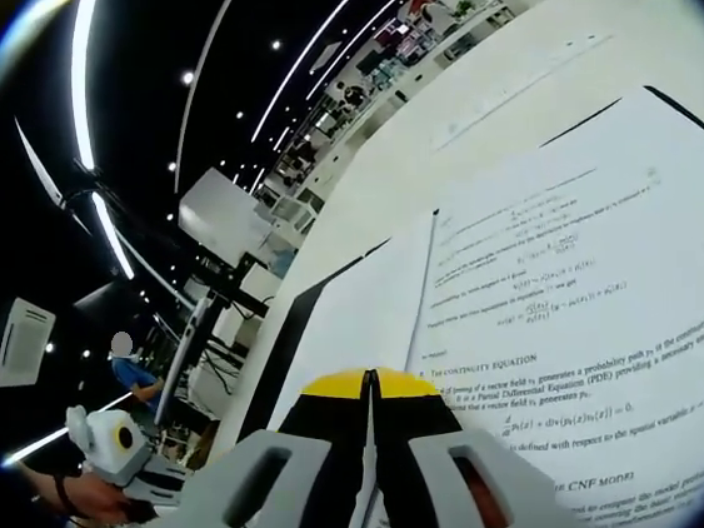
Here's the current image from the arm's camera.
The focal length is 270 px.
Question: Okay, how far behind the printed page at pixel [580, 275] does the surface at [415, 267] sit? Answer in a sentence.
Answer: The depth gap between the printed page at pixel [580, 275] and the farther surface at [415, 267] is 11.6 cm.

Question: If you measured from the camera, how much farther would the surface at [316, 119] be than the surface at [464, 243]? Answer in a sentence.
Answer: The difference in camera distance, the surface at [316, 119] minus the surface at [464, 243], is 476.5 cm.

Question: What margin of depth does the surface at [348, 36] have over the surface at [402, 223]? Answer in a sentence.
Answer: The distance from the camera to the surface at [348, 36] exceeds that to the surface at [402, 223] by 392.8 cm.

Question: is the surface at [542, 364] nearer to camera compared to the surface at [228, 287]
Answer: Yes

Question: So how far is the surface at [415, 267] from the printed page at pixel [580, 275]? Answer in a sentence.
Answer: The surface at [415, 267] and the printed page at pixel [580, 275] are 12.5 cm apart.

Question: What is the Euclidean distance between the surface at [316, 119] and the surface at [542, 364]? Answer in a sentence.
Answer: The distance separating the surface at [316, 119] and the surface at [542, 364] is roughly 578.9 cm.

